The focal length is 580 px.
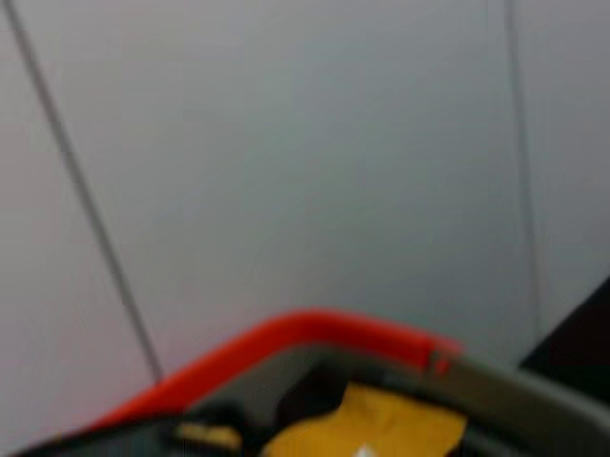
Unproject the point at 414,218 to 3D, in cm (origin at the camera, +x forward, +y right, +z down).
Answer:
(45.1, 9.0, -1.0)

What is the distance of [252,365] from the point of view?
14.47 inches

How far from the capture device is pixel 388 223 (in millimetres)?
434

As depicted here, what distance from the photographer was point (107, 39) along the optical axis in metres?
0.289

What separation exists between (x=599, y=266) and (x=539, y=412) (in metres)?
0.427

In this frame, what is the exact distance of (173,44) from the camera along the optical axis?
12.18 inches

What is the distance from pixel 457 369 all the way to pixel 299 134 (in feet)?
0.559

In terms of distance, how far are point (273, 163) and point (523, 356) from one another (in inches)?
14.72

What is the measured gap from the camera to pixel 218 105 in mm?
331

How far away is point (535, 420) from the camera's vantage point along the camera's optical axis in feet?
0.991

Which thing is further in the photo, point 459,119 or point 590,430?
point 459,119

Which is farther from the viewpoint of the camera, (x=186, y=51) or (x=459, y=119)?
(x=459, y=119)

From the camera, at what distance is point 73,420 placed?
1.046 ft

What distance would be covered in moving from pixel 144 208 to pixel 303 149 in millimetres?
111

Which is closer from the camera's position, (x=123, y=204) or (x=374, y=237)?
(x=123, y=204)

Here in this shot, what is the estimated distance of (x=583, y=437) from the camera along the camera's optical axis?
0.937 ft

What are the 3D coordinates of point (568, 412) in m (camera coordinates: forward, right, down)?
(0.288, 0.133, 0.090)

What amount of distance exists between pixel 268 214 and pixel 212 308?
0.068 m

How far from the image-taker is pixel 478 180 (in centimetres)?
49.4

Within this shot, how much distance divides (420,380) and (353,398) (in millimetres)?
44

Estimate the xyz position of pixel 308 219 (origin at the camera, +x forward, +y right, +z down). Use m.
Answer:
(0.387, 0.006, -0.008)
